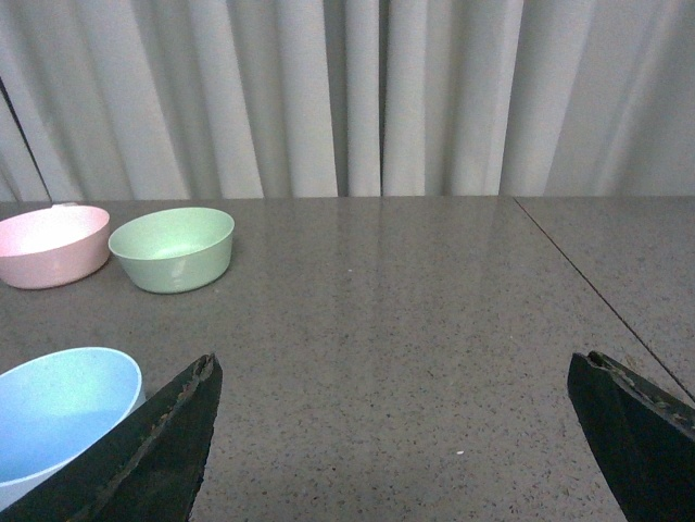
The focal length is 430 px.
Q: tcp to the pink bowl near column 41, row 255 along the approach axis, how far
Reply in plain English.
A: To be level with the pink bowl near column 41, row 255, the gripper must still advance 10.6 in.
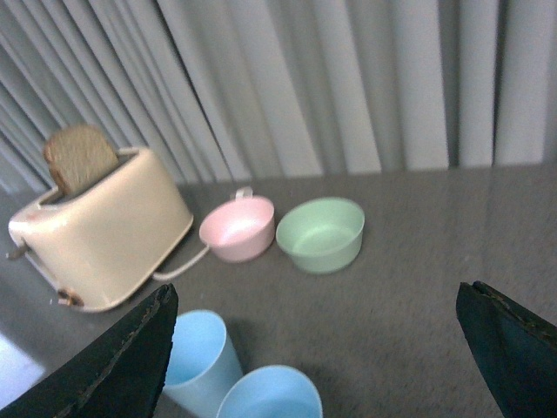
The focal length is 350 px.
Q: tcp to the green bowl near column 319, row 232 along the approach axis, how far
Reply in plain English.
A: To be level with the green bowl near column 319, row 232, the gripper must still advance 13.8 in.
